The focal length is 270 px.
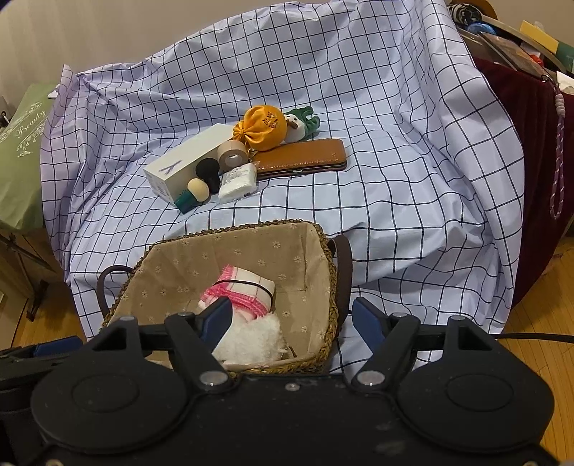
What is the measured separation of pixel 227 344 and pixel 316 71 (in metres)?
0.57

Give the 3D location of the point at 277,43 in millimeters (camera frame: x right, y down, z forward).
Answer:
(-39, -434, 482)

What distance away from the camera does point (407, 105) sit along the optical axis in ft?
1.44

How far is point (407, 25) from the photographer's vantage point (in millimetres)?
418

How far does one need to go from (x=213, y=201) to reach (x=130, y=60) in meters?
0.52

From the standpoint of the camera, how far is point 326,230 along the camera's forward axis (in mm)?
328

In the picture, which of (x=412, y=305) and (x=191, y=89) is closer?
(x=412, y=305)

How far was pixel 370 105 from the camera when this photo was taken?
20.23 inches

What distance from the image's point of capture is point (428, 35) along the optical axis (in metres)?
0.30

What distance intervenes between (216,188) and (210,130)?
0.15m

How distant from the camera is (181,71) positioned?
1.640ft

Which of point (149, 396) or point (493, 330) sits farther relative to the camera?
point (493, 330)

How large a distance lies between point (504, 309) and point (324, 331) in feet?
1.04

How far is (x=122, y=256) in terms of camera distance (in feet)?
1.16

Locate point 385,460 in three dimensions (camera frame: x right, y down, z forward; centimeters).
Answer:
(1.6, 3.8, 3.3)

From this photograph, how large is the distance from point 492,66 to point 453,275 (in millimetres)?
292

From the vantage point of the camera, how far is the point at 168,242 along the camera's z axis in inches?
13.07

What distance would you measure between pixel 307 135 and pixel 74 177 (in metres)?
0.50

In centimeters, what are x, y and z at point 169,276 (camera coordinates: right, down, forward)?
(-17.1, 5.1, 33.8)

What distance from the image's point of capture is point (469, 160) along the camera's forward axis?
0.881ft

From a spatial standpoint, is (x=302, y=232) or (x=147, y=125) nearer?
(x=302, y=232)

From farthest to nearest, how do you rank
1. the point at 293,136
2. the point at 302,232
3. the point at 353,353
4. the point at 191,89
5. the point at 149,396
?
the point at 191,89
the point at 293,136
the point at 302,232
the point at 353,353
the point at 149,396

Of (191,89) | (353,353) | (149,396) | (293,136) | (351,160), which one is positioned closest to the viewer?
(149,396)
